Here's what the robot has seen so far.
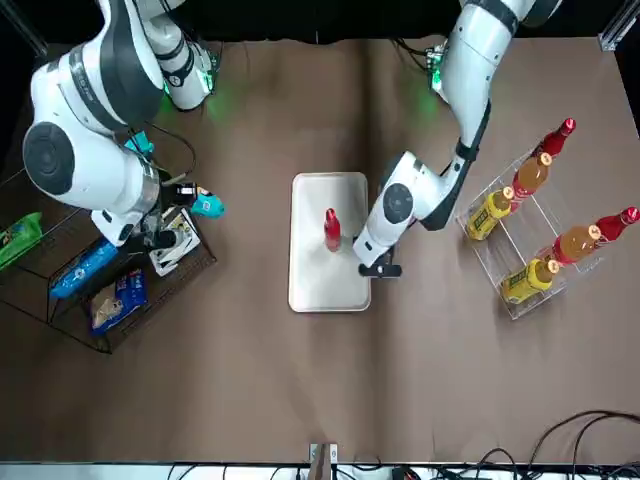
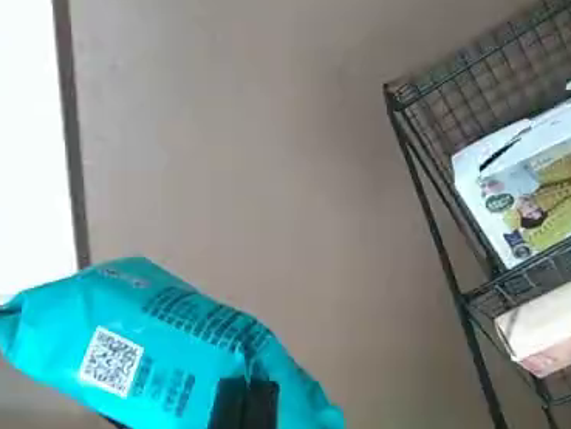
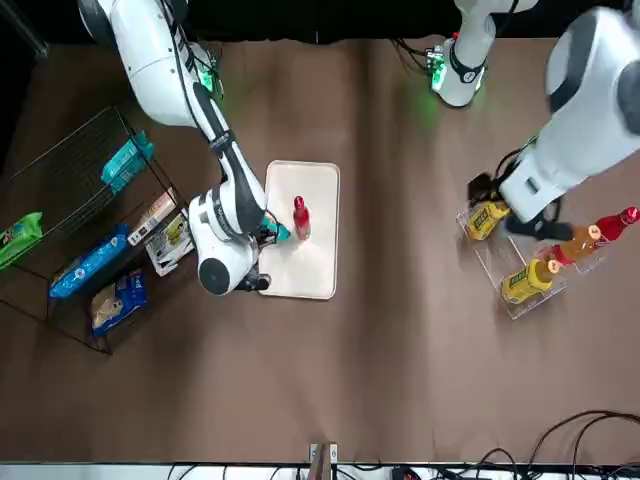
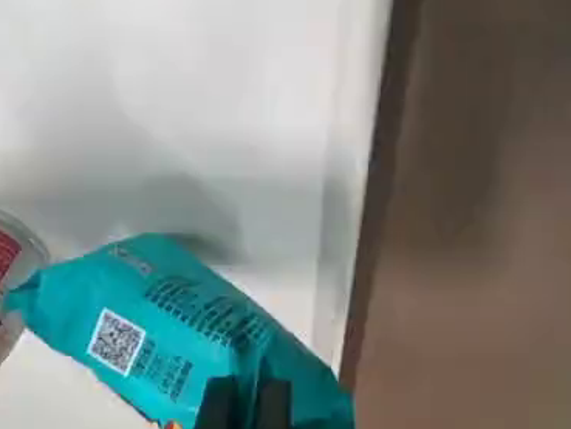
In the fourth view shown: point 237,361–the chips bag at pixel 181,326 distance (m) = 0.02
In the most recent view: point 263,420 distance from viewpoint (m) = 0.13
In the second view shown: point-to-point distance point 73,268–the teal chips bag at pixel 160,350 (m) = 0.45
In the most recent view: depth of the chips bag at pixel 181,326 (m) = 0.16
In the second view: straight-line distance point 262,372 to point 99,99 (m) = 0.39
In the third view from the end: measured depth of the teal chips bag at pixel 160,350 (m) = 0.16
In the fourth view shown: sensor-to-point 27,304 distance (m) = 0.17
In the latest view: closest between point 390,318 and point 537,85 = point 537,85
